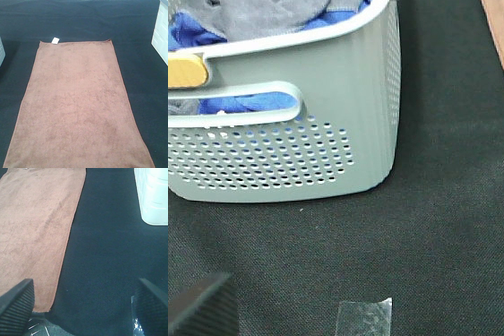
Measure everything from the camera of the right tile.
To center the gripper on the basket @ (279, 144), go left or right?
left
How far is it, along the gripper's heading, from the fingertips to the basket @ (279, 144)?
9.7 in
